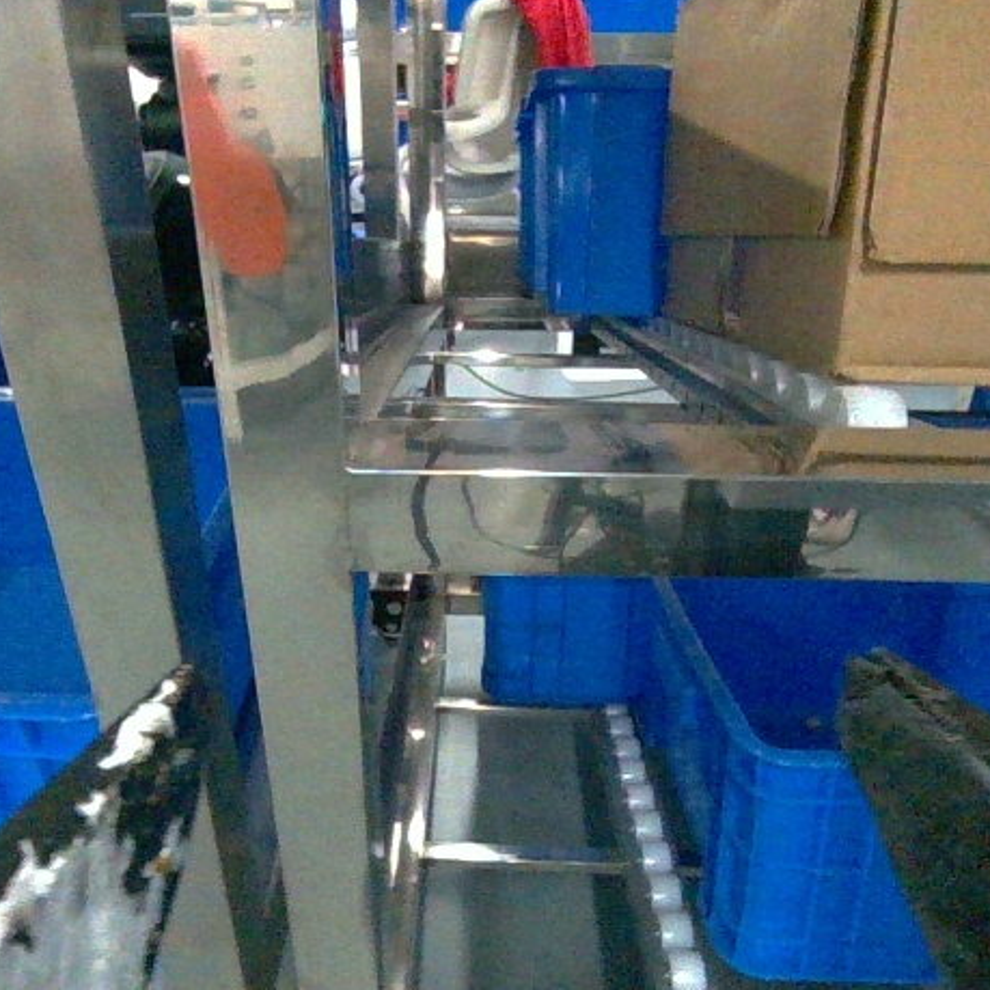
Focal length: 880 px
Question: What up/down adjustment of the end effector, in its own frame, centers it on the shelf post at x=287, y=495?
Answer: 6.5 cm down.

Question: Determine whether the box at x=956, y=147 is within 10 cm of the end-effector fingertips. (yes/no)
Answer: No.

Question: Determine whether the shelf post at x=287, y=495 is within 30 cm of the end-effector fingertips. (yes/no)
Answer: Yes.

